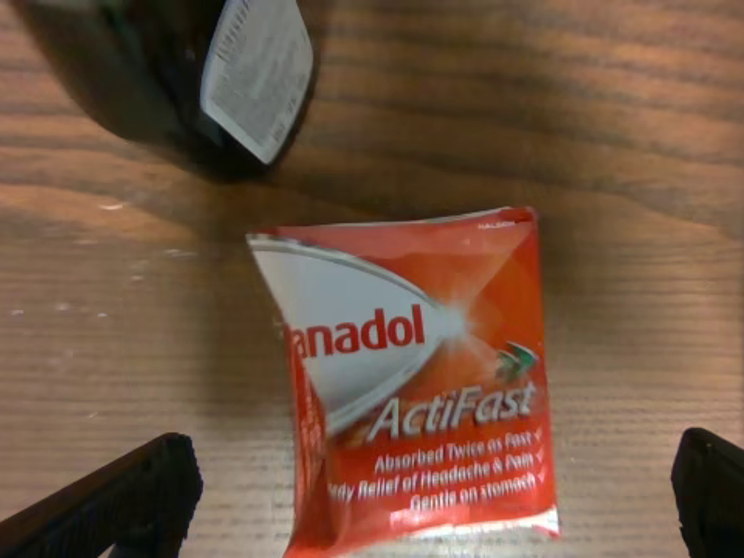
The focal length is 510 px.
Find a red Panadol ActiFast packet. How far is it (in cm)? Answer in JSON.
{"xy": [408, 296], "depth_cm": 11.4}
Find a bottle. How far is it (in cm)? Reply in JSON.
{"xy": [183, 70], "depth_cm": 8.5}
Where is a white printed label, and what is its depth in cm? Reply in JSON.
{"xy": [259, 59], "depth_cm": 10.4}
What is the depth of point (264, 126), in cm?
12.1
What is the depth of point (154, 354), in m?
0.147
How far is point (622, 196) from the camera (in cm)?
15.5
